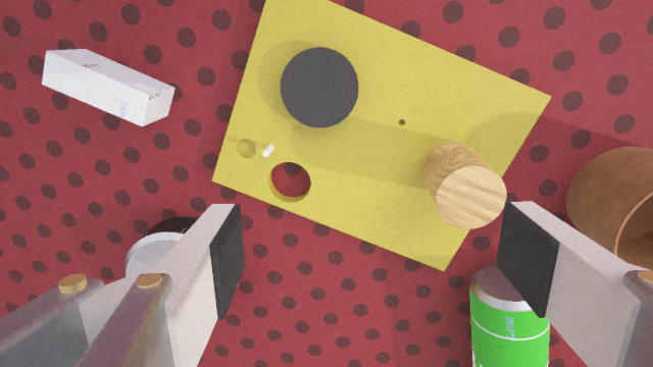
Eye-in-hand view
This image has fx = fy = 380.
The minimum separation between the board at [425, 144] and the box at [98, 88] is 0.045 m.
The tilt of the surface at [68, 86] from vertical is 90°.
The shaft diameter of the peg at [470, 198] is 0.038 m.
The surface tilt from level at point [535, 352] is 20°.
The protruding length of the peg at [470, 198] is 0.055 m.
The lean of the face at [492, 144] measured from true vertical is 90°.
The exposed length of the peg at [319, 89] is 0.010 m.
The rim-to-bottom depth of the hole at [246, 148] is 0.004 m.
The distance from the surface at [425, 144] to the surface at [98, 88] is 0.212 m.
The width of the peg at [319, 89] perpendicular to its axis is 0.050 m.
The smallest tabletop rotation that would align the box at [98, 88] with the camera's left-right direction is 23°.
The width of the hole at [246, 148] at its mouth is 0.014 m.
